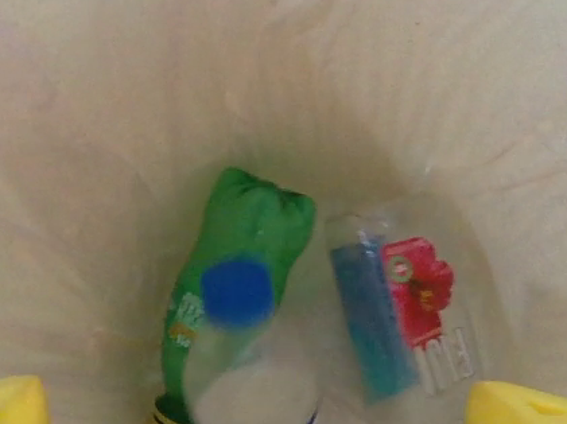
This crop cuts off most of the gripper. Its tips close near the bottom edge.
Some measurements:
Moving straight along its axis, the tool tip reaches the level of the green bottle at column 247, row 225 after 0.185 m.
Measured sideways from the fingers, the position of the green bottle at column 247, row 225 is 0.006 m to the left.
